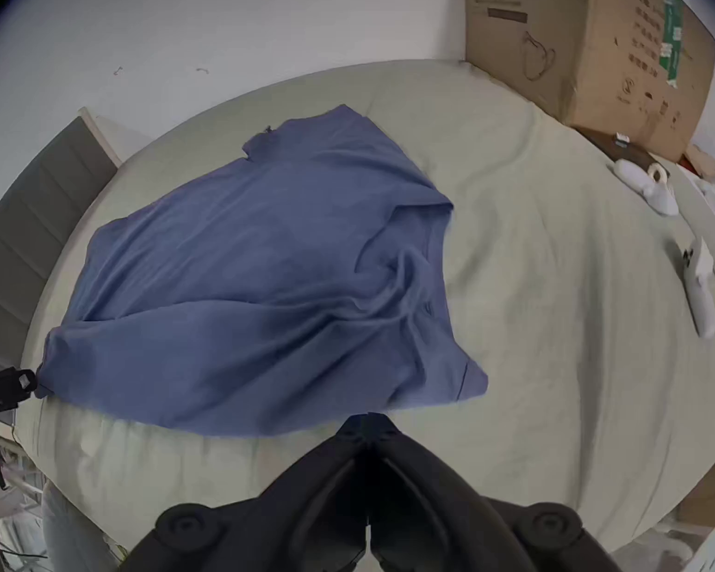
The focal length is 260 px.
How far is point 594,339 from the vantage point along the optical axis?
0.150 metres

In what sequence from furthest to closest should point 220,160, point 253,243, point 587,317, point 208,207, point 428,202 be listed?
point 220,160, point 208,207, point 253,243, point 428,202, point 587,317

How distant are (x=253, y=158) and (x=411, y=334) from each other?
13.30 inches

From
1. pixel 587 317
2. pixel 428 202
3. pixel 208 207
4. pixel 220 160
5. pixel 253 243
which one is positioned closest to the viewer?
pixel 587 317

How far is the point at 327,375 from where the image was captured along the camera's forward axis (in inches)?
6.55

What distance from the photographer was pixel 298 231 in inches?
10.01

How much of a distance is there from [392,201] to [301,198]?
0.107 meters

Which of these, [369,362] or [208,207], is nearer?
[369,362]

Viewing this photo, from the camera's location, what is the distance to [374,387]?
16.0 centimetres

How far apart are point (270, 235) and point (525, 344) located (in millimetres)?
251

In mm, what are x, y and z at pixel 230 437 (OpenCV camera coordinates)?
(-94, 108, 156)

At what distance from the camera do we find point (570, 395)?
0.135m

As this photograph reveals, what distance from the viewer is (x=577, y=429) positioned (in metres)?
0.121

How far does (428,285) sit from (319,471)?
15.4 cm

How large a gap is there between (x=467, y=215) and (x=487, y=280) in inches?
2.89

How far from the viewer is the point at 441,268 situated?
0.203 meters

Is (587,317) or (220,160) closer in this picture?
(587,317)

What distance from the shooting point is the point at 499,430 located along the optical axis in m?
0.135

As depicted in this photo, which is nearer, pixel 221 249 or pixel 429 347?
pixel 429 347

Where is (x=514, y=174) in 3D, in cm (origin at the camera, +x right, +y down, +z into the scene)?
(18.5, -13.7, 26.0)

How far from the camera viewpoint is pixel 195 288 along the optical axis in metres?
0.241

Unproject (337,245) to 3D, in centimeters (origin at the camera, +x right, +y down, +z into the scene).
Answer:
(-1.7, -3.6, 22.9)

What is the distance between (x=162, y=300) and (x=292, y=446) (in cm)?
22.0
